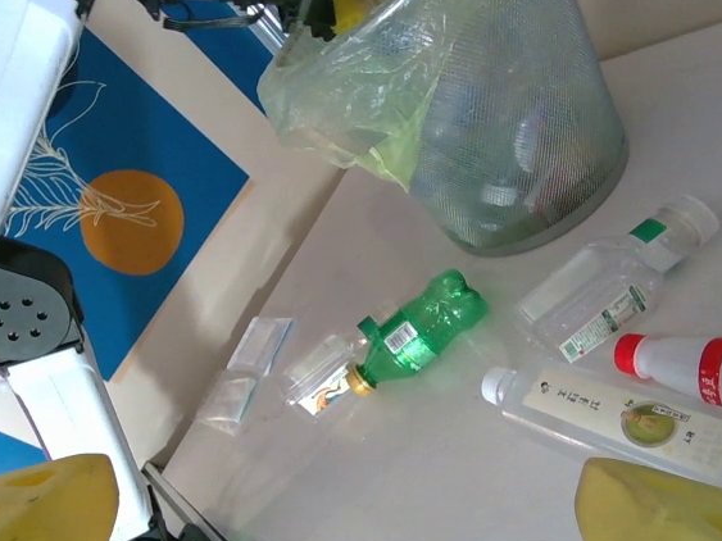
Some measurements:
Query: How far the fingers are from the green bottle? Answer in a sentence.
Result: The gap is 402 mm.
